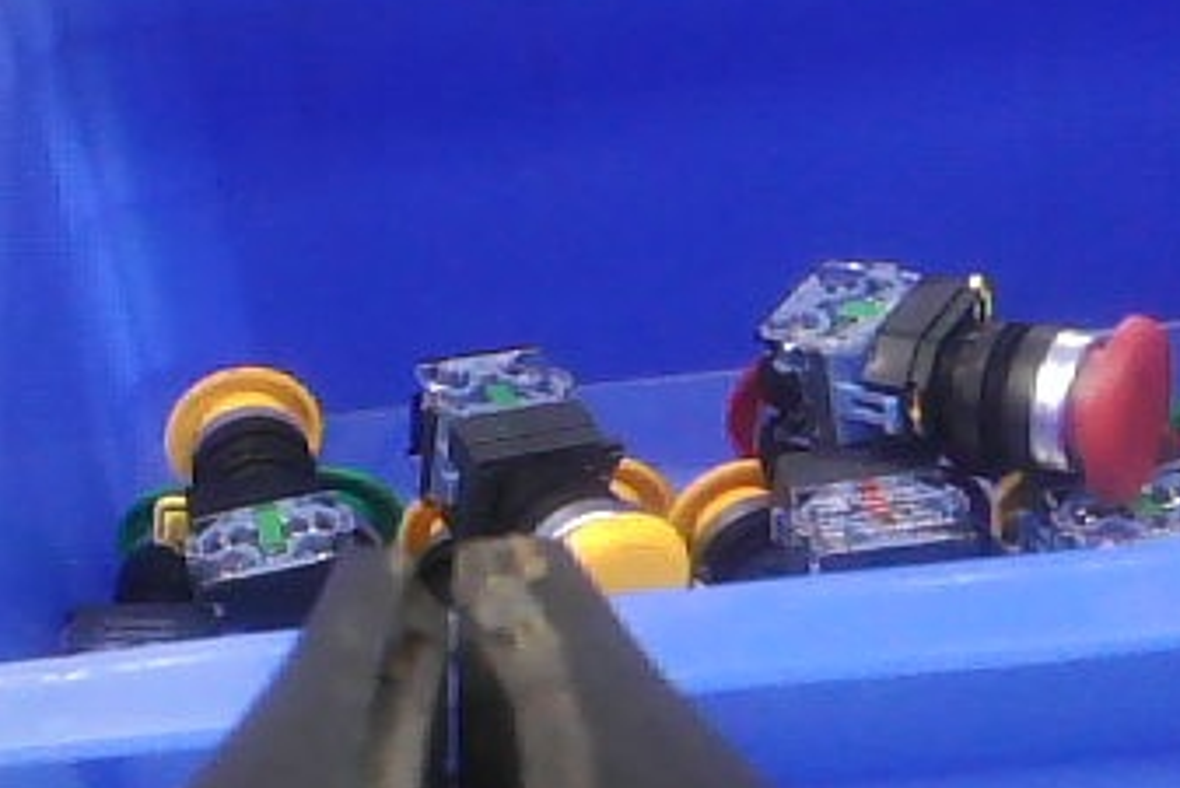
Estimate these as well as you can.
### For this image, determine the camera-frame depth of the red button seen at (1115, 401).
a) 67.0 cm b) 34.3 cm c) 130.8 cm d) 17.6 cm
b

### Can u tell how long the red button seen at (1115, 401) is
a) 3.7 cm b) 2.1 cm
a

